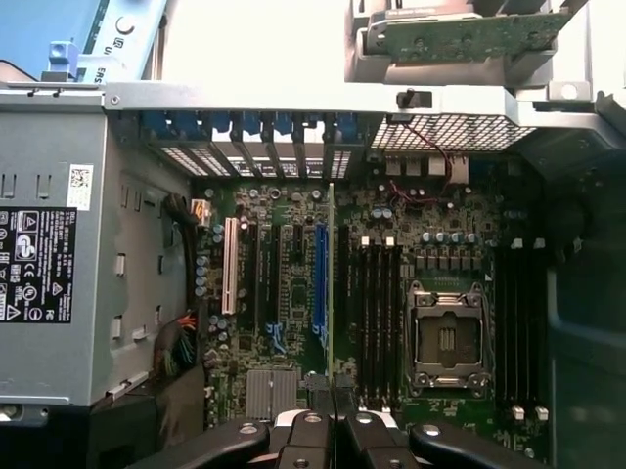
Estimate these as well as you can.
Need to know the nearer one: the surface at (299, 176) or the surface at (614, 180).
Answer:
The surface at (614, 180) is closer to the camera.
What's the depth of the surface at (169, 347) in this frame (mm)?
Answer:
282 millimetres or so.
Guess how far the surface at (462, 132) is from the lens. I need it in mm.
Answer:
Close to 281 millimetres.
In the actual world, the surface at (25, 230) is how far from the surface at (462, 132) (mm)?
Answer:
Straight line: 288 millimetres.
